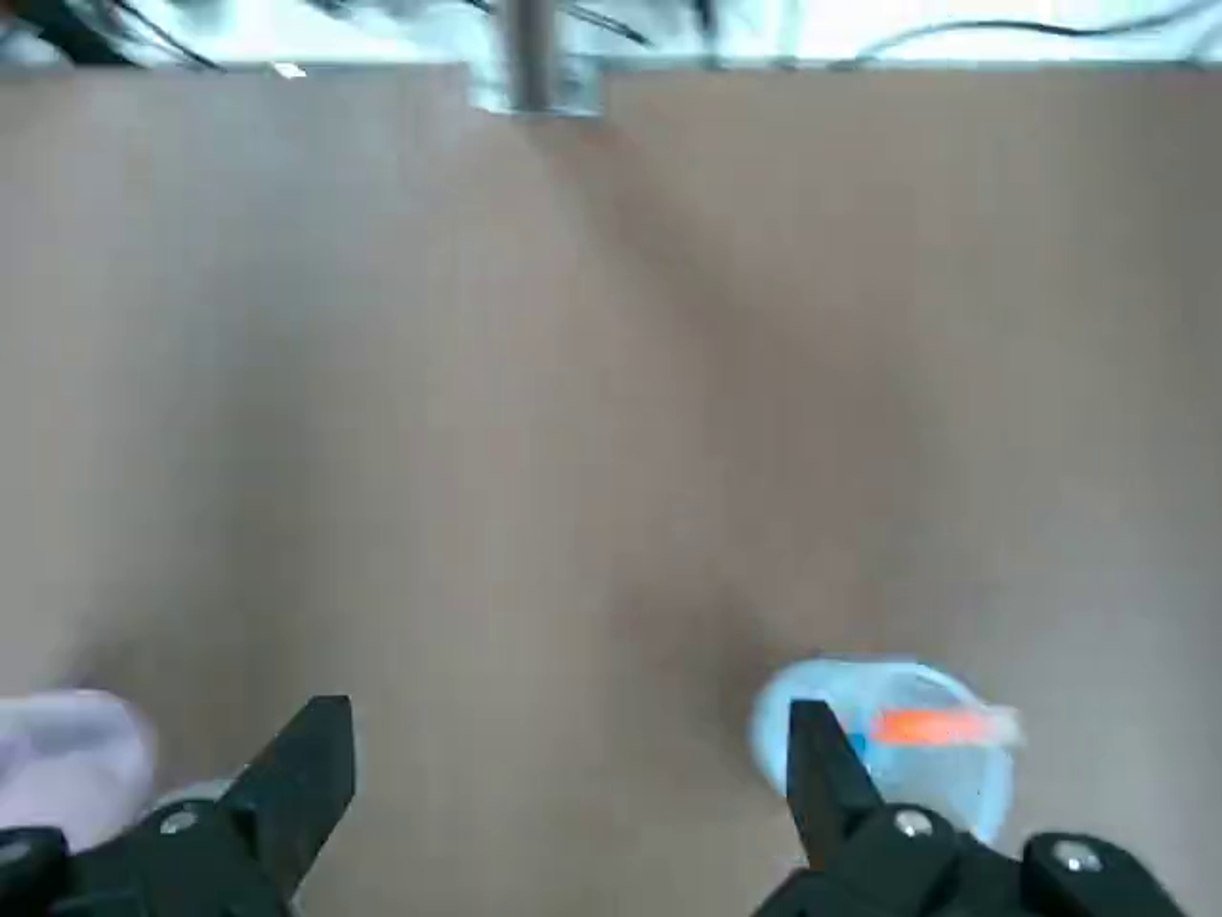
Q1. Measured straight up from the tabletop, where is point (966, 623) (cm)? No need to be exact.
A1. 0

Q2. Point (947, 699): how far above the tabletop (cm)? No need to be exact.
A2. 6

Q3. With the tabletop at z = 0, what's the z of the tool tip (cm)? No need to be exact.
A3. 27

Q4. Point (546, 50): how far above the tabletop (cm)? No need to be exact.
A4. 5

